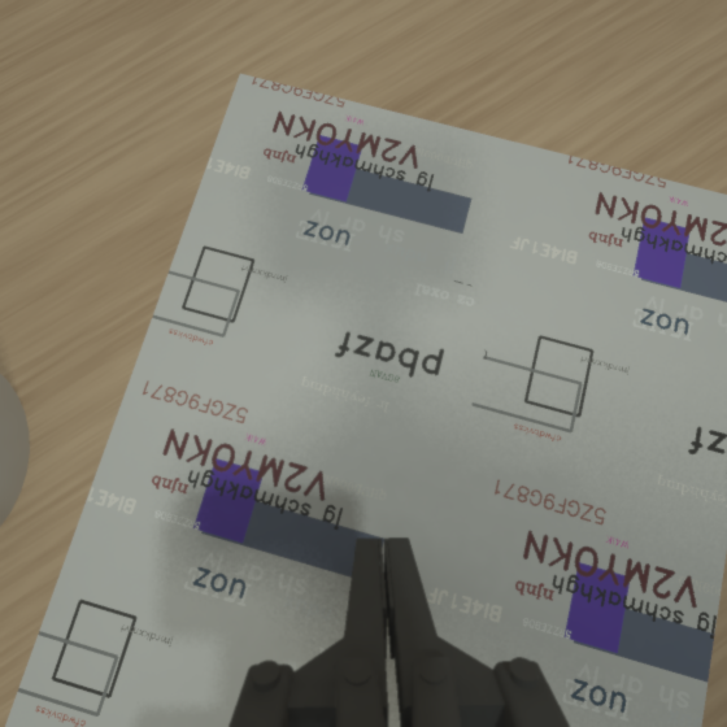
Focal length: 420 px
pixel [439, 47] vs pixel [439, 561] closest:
pixel [439, 561]
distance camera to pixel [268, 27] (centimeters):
16.9
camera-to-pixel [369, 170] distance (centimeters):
16.0
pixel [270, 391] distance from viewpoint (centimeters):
14.7
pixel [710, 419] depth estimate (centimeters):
14.6
